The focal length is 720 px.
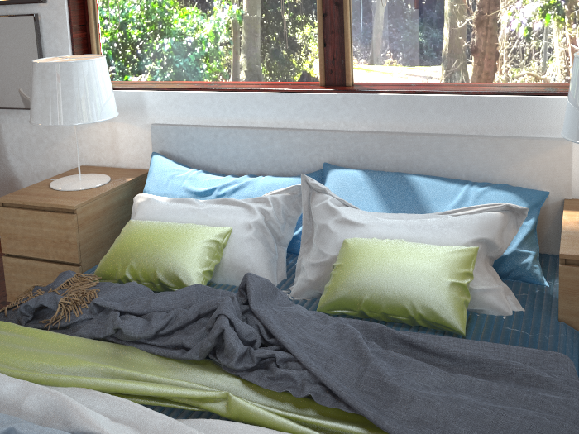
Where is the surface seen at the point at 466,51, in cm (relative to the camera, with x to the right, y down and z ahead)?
(74, -69, 297)

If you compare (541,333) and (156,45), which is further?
(156,45)

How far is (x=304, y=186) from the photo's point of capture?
2.80 meters

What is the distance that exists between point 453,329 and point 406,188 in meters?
0.76

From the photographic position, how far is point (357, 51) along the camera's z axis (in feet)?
10.3

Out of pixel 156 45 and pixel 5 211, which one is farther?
pixel 156 45

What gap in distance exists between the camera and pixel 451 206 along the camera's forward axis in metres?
2.80

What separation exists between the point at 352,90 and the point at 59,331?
1.54 metres

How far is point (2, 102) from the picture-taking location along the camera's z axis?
12.3 feet

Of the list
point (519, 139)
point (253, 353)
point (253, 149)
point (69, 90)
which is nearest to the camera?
point (253, 353)

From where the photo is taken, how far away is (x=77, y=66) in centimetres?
304

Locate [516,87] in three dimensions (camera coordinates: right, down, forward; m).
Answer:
(0.92, -0.53, 2.93)

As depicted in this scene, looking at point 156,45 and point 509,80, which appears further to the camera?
point 156,45

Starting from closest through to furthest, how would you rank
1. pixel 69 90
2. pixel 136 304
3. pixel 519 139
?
pixel 136 304, pixel 519 139, pixel 69 90

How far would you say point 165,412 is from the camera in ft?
6.44

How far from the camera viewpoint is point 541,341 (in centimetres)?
226

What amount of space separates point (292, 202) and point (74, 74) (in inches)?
43.6

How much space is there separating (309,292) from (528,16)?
1402 mm

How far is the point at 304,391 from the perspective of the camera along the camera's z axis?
1.84 meters

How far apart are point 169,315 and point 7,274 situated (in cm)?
141

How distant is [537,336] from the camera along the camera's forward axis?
90.1 inches

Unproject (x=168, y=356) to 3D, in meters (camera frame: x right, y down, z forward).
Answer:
(-0.34, 0.38, 2.07)

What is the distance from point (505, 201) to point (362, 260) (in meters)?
0.69
